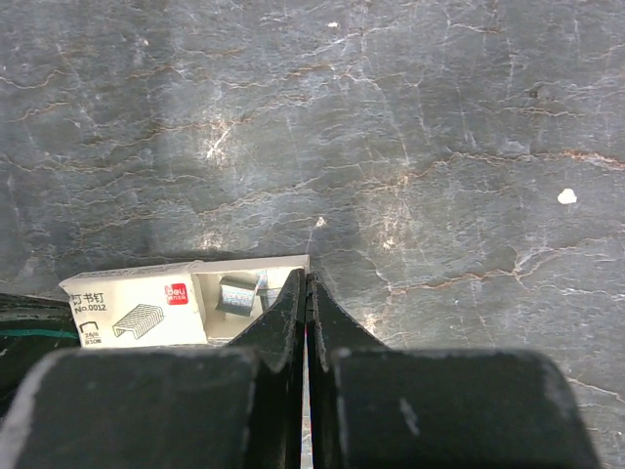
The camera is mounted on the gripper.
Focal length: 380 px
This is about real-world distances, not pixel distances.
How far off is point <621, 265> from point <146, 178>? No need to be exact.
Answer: About 0.20 m
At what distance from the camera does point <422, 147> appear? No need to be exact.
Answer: About 0.15 m
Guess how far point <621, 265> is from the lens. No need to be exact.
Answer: About 0.16 m
